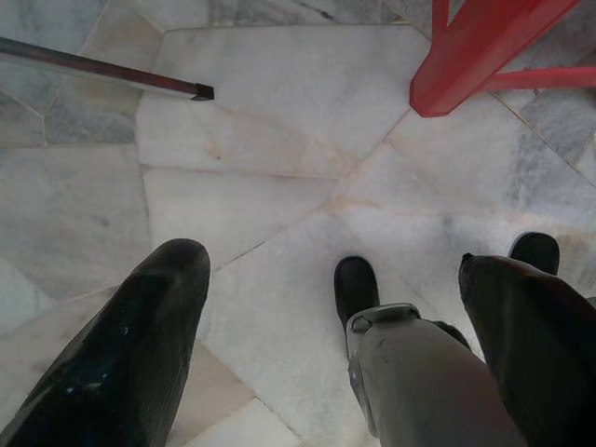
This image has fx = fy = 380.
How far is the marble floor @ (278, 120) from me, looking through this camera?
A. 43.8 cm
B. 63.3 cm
B.
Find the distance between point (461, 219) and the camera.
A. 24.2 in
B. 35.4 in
A.
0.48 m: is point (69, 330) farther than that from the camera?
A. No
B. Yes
B.
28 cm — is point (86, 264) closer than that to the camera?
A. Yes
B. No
B.
